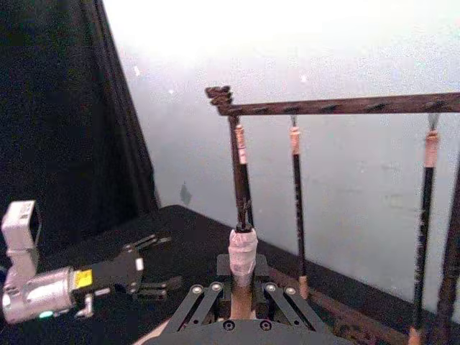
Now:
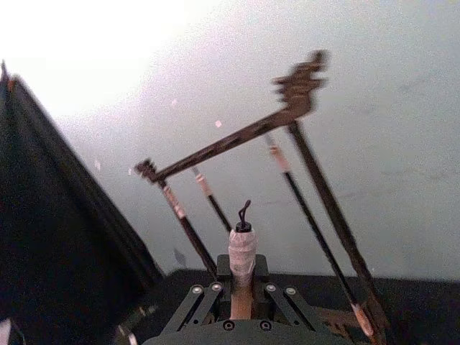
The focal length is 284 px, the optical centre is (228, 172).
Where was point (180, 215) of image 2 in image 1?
[242, 162]
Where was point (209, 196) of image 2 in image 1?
[296, 155]
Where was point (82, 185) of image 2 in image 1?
[112, 86]
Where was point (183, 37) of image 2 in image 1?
out of view
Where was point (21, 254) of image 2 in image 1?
[33, 131]
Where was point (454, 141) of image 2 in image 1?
out of view
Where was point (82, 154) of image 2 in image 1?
[123, 53]
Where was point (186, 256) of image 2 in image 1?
[193, 197]
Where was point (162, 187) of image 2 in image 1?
[231, 124]
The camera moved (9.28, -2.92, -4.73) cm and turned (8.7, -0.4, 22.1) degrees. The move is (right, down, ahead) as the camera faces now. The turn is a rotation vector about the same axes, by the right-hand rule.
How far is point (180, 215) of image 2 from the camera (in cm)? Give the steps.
Match in image 1: (242, 162)
Lens distortion: small
Without the rotation = (242, 162) rotated by (-8.7, 0.4, -22.1) degrees = (247, 199)
Parallax in x = 247 − 180 = 67 px
Pixels from centre = 247 − 228 = 19 px
Depth = (focal length × move right − pixels from centre × move ahead) ÷ parallax = (284 × 9.28 − 19 × (-4.73)) ÷ 67 = (2635.52 − (-89.87)) ÷ 67 = 2725.39 ÷ 67 = 40.7 cm
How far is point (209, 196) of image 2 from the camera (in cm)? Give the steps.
Match in image 1: (296, 155)
Lens distortion: small
Without the rotation = (296, 155) rotated by (-8.7, 0.4, -22.1) degrees = (295, 172)
Parallax in x = 295 − 209 = 86 px
Pixels from centre = 295 − 228 = 67 px
Depth = (focal length × move right − pixels from centre × move ahead) ÷ parallax = (284 × 9.28 − 67 × (-4.73)) ÷ 86 = (2635.52 − (-316.91)) ÷ 86 = 2952.43 ÷ 86 = 34.3 cm
